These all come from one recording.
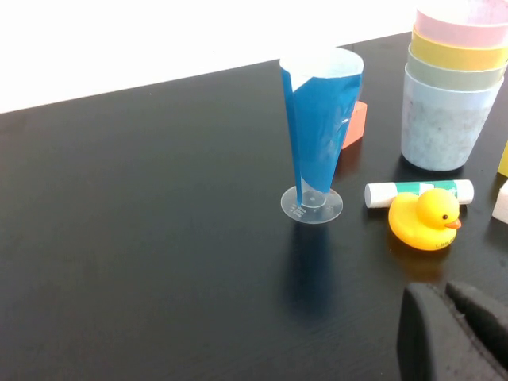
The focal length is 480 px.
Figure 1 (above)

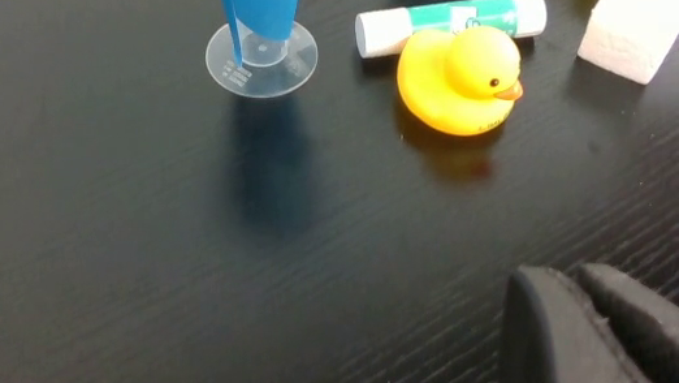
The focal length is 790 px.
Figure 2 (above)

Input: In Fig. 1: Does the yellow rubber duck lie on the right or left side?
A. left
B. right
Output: B
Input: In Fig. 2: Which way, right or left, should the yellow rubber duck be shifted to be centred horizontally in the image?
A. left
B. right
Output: A
